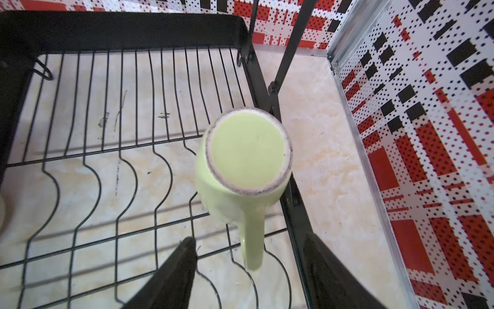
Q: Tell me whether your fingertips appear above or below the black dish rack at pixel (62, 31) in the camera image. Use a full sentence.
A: In the camera image, the fingertips are below the black dish rack at pixel (62, 31).
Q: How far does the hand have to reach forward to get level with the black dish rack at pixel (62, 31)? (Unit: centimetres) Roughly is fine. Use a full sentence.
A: The axial distance from the jaws to the black dish rack at pixel (62, 31) is 19cm.
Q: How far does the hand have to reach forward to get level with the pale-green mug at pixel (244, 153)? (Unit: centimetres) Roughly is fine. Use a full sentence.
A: The axial distance from the jaws to the pale-green mug at pixel (244, 153) is 4cm.
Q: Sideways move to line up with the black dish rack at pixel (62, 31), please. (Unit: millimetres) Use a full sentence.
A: The left-right offset of the black dish rack at pixel (62, 31) with respect to the end effector is 233mm left.
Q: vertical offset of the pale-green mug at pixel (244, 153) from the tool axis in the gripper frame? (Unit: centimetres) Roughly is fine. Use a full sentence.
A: For the arm to point straight at the pale-green mug at pixel (244, 153), its up/down shift in gripper coordinates is 4cm up.
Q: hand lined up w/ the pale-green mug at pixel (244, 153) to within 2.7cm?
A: no
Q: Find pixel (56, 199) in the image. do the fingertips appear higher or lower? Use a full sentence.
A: The fingertips are lower in the image.
